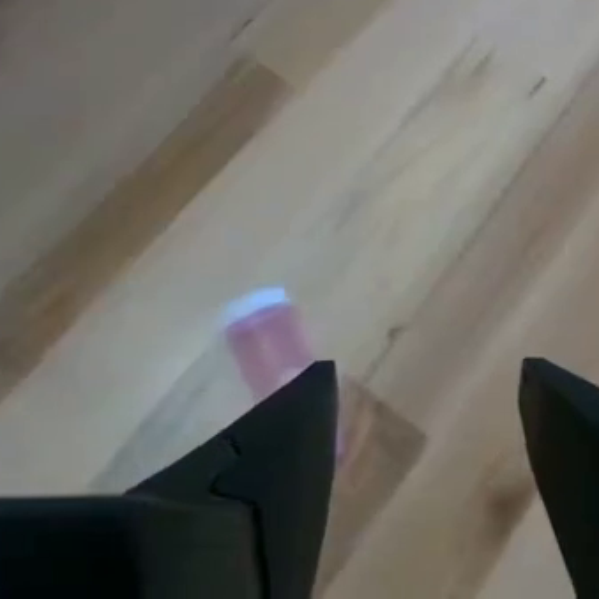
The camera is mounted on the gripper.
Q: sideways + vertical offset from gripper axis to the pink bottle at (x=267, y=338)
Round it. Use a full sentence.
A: It's 5 centimeters to the left and 4 centimeters down in the gripper's frame.
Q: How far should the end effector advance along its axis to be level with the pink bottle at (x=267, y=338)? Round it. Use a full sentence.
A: The approach-axis offset between the TCP and the pink bottle at (x=267, y=338) is 10 centimeters.
